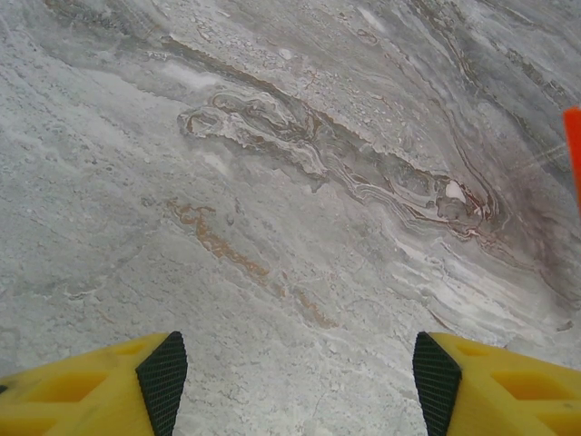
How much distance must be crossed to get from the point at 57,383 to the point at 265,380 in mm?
143

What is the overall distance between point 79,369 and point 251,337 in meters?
0.136

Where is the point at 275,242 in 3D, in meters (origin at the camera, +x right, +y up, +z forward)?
(-0.012, -0.015, 0.223)

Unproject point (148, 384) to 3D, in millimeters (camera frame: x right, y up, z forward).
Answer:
(-30, -34, 72)

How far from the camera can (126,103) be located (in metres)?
0.215

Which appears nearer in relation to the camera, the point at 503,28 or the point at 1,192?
the point at 1,192

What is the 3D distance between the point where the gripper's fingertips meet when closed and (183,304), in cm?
11.6

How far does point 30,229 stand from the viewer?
6.87 inches

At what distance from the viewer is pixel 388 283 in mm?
245

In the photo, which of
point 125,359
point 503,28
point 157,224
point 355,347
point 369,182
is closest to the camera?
point 125,359

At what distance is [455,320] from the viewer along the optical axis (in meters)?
0.258

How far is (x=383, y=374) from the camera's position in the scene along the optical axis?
0.222 metres

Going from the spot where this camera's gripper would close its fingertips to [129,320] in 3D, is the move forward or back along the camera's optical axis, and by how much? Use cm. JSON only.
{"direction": "forward", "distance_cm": 8.6}

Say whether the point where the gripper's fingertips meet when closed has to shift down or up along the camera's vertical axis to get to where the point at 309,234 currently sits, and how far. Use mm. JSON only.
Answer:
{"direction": "up", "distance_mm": 24}

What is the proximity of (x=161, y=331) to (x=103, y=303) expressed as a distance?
0.104ft

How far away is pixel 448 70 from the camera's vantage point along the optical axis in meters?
0.356

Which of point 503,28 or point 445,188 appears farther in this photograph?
point 503,28

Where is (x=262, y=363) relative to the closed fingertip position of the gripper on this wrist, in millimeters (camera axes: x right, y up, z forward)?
(-19, -45, 104)

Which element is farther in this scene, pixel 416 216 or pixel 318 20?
pixel 318 20

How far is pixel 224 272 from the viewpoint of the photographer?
20.5 centimetres

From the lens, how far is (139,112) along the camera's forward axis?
0.709 ft

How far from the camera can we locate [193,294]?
19.4 centimetres

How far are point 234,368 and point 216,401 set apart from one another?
0.71 inches

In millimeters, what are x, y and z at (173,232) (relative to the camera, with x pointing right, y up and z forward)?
(-68, -8, 201)

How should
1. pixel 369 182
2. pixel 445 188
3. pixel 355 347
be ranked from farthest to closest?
pixel 445 188 → pixel 369 182 → pixel 355 347

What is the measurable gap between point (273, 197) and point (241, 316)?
7.8 centimetres

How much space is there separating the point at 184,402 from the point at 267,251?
92 millimetres
